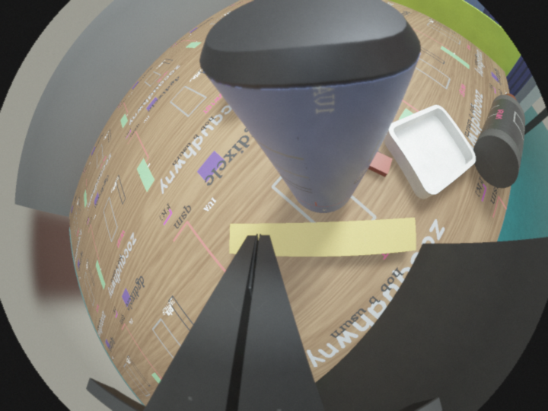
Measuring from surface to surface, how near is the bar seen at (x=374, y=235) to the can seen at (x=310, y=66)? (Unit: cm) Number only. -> 0.8
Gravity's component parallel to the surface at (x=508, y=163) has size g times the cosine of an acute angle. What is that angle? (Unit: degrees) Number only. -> 0
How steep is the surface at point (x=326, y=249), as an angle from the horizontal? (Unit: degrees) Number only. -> 0
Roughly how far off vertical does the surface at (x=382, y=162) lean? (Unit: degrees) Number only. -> 90
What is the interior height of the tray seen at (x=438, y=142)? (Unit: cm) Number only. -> 1.4
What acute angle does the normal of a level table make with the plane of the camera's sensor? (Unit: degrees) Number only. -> 71
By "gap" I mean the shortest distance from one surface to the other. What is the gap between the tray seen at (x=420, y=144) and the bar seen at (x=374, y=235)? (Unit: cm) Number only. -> 2.4
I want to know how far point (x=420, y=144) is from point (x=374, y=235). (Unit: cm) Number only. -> 10.3
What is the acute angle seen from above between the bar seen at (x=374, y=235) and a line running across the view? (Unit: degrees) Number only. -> 1
